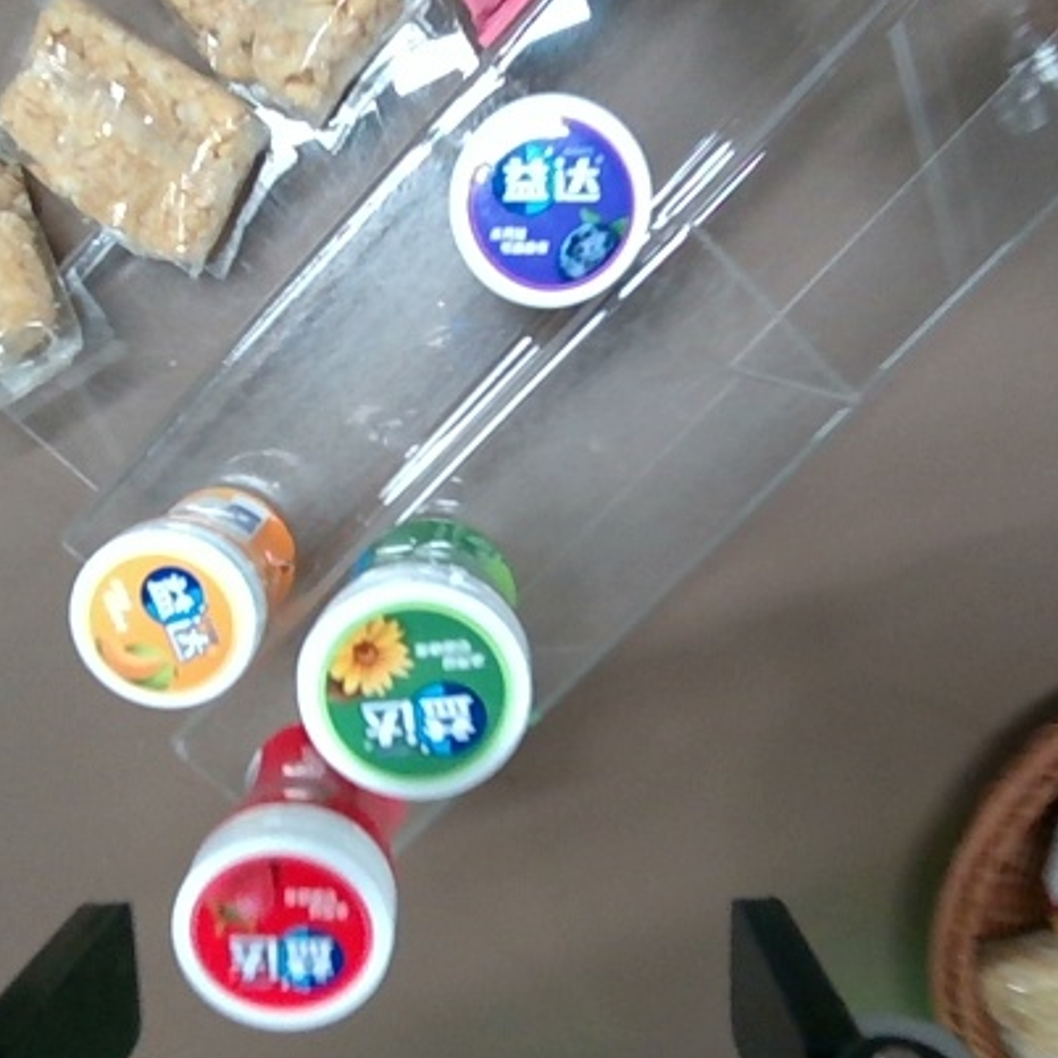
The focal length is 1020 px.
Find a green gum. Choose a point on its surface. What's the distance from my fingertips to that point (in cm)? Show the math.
Where the fingertips would meet: at (442, 910), depth ≈ 15.5 cm
Green gum: at (414, 688), depth ≈ 23.7 cm
Forward = object depth − fingertip depth = 23.7 − 15.5 = 8.2 cm
Right of the fingertips ≈ -1.2 cm
Down from the fingertips ≈ -2.4 cm
Distance = √(forward² + right² + down²) = √(8.2² + (-1.2)² + (-2.4)²) = 8.6 cm
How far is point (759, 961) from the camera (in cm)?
12.0
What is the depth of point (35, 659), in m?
0.478
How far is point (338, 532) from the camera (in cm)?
46.4
